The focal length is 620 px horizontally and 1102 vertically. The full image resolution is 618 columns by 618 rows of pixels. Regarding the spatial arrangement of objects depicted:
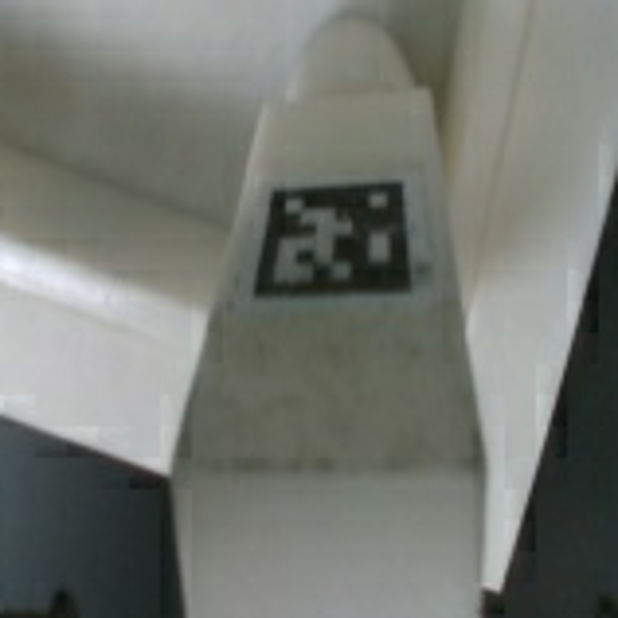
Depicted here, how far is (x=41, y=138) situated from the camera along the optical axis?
0.495 ft

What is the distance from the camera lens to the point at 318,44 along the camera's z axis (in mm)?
137

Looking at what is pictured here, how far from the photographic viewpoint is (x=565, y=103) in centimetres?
11.5

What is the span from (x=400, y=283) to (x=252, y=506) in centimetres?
2.7

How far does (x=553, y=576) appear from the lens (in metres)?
0.177

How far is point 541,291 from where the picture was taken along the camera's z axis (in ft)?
0.409

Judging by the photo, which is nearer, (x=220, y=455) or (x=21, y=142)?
(x=220, y=455)

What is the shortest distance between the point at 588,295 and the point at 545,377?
33 mm

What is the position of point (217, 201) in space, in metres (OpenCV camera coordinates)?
(-0.023, -0.015, 0.151)

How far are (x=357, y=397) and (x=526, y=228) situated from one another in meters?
0.067

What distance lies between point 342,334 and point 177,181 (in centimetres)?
8.7

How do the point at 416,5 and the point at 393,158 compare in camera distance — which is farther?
the point at 416,5

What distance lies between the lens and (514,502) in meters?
0.138

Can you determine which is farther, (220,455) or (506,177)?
(506,177)

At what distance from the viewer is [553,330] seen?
4.98 inches

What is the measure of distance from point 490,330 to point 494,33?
34mm

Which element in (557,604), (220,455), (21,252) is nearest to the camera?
(220,455)

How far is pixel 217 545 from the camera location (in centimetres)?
6.6

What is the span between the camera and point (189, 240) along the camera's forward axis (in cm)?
14.7

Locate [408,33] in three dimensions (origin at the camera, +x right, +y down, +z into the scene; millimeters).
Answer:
(22, -35, 139)

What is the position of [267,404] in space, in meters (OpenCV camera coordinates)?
(-0.005, 0.006, 0.068)

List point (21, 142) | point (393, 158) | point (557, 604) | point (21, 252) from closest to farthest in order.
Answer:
point (393, 158), point (21, 252), point (21, 142), point (557, 604)
